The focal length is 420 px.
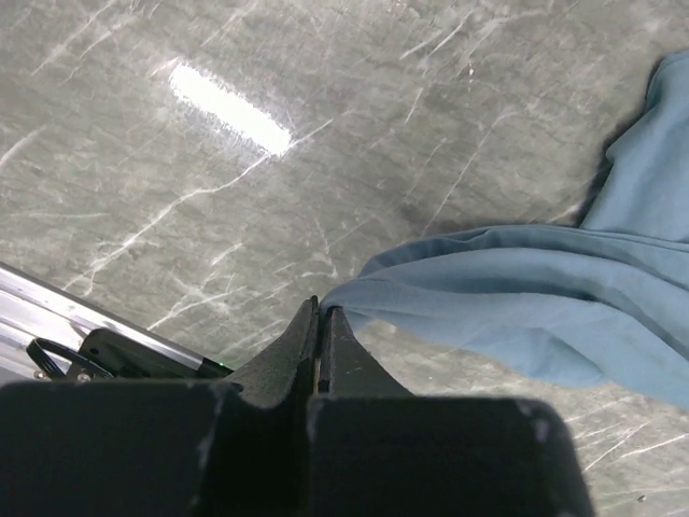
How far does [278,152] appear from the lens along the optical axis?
24.8 cm

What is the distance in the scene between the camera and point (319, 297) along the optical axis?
0.983 feet

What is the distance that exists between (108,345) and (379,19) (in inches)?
11.07

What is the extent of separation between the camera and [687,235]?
0.878 feet

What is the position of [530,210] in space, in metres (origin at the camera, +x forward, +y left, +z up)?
(0.270, -0.120, 0.033)

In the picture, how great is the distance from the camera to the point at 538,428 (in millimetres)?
32

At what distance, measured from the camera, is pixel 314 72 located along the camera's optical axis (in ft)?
0.744

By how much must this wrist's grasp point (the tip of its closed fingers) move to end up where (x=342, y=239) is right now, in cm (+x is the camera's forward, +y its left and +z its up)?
(12.8, -0.6, 3.2)

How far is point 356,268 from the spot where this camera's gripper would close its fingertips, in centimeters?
14.0

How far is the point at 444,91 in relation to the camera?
0.233 metres

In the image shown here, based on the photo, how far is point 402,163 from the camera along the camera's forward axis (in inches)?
9.94

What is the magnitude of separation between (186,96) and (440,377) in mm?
271

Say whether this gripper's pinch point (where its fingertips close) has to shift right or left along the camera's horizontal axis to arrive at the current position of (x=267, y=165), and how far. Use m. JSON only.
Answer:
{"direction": "left", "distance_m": 0.039}

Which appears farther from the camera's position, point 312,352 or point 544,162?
point 544,162

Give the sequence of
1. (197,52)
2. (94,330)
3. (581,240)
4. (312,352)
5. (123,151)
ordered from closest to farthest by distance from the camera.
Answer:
(312,352) < (197,52) < (123,151) < (581,240) < (94,330)

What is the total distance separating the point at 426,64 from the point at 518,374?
0.814 feet

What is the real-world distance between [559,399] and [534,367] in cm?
5.5

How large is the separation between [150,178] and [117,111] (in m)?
0.040

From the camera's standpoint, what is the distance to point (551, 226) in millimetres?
267

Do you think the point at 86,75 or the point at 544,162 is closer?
the point at 86,75

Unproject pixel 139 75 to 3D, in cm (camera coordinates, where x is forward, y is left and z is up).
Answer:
(22.6, 11.0, 10.0)

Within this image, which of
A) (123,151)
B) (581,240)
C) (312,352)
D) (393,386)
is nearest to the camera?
(393,386)

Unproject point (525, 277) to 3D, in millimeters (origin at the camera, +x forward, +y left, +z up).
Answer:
(270, -118, -10)

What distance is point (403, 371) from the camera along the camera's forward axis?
33.5 cm

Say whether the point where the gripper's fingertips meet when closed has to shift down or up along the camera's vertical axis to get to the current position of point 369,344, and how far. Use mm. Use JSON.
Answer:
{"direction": "down", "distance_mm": 45}

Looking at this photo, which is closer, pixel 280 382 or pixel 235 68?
pixel 280 382

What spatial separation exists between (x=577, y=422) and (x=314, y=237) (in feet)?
0.962
